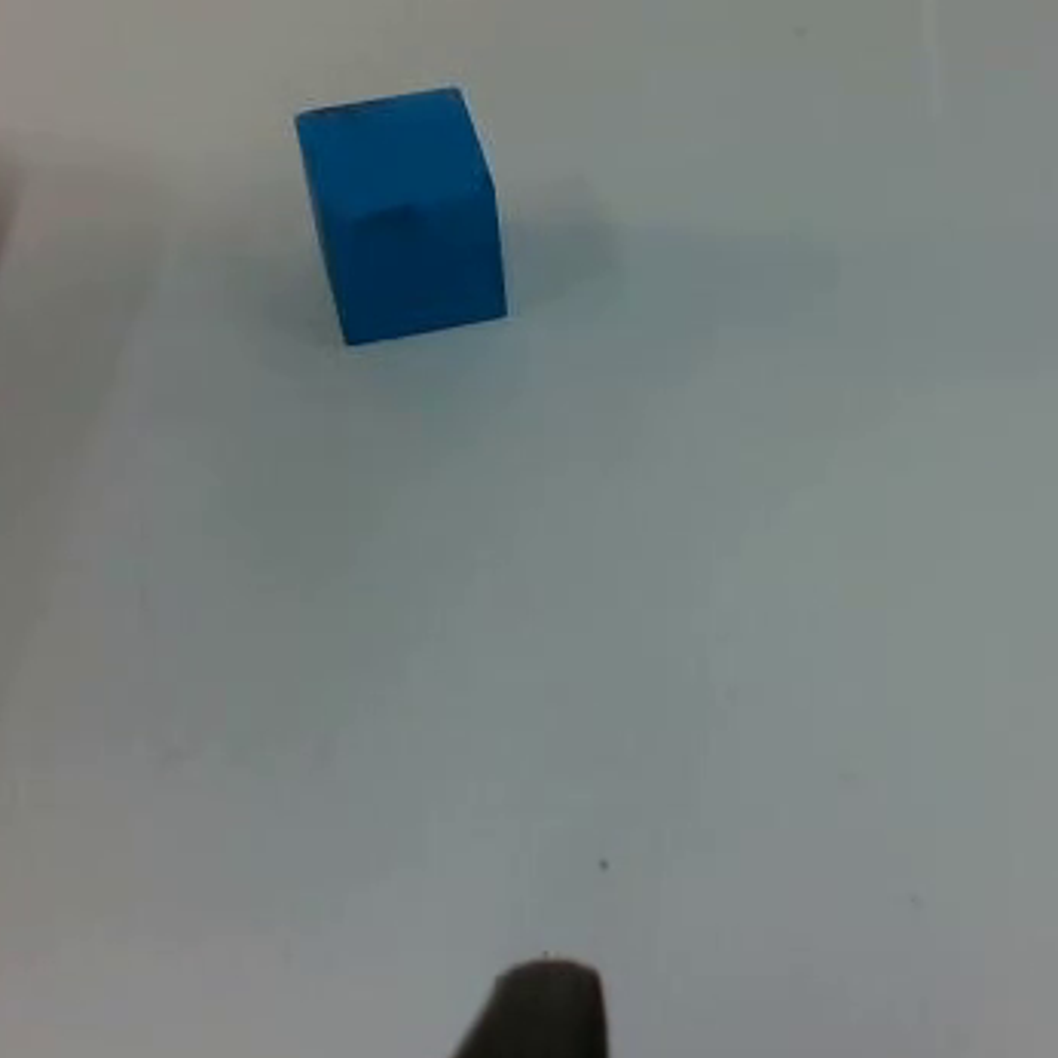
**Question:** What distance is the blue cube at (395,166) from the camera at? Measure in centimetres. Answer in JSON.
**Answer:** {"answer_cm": 54}

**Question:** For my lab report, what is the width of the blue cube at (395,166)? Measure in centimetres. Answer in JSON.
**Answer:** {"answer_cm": 5}

